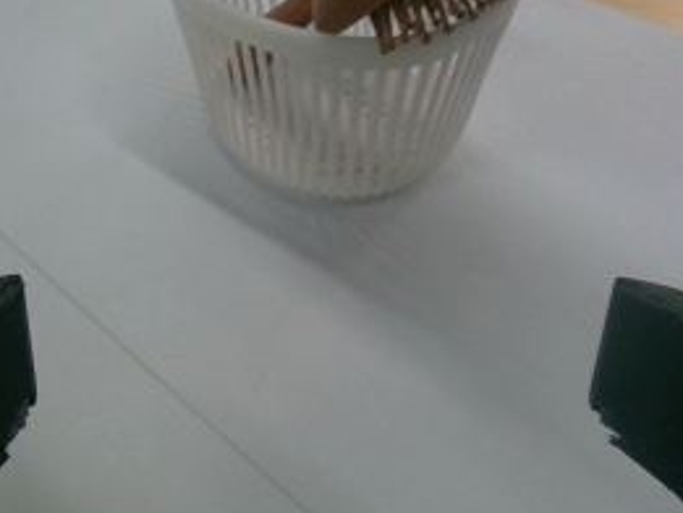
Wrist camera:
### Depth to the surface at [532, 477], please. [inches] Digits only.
8.1

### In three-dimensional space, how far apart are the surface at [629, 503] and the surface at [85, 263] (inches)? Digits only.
9.0

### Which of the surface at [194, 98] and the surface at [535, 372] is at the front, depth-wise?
surface at [535, 372]

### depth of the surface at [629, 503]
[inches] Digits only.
8.0

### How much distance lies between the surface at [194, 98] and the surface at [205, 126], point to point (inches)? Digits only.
0.9

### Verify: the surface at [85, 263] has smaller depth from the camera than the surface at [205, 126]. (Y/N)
Y.

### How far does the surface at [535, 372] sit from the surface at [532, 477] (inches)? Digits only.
1.5

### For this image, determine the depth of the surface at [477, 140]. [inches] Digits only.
11.1

